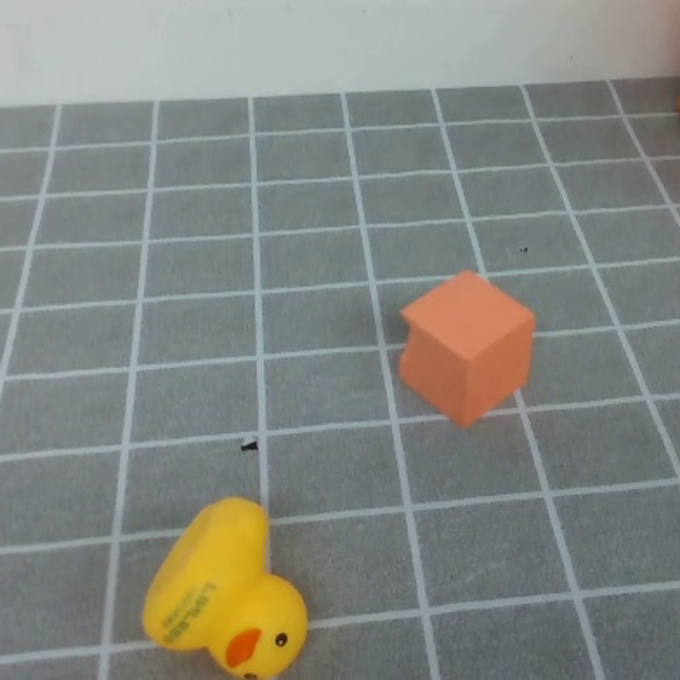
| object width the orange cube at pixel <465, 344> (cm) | 5 |
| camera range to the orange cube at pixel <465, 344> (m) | 0.37 |
